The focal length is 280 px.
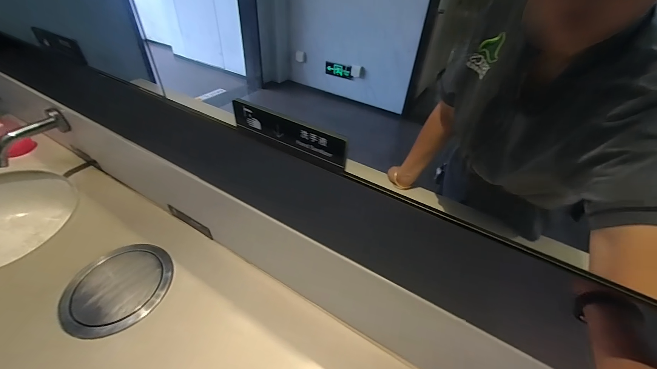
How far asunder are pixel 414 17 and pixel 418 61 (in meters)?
0.309

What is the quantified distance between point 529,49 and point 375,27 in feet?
6.880

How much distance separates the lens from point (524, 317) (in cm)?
43.1

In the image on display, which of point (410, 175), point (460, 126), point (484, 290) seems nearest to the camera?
point (484, 290)

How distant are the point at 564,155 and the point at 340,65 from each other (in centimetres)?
239.7

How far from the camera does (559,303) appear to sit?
1.331 ft

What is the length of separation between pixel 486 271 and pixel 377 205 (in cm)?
21.1

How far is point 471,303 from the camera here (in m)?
0.475

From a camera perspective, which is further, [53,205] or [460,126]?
[53,205]

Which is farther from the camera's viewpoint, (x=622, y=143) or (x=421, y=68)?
(x=421, y=68)

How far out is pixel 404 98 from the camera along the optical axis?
241.2 cm

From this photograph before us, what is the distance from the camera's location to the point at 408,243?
52.5cm

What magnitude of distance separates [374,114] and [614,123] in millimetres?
2334

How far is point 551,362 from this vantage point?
15.51 inches

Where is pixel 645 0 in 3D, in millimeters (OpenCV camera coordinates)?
(370, -215, 330)

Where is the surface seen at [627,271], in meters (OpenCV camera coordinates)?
(0.331, 0.097, 0.313)

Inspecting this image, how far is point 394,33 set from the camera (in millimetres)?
2223

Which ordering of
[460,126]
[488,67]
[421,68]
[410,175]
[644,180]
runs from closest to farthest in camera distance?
[644,180], [488,67], [460,126], [410,175], [421,68]

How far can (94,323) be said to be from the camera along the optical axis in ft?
1.708

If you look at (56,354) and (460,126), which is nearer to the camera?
(460,126)

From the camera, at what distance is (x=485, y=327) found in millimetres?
455

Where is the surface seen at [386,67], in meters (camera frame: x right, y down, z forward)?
(0.488, -0.978, 2.364)

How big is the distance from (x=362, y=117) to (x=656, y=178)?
2.418m
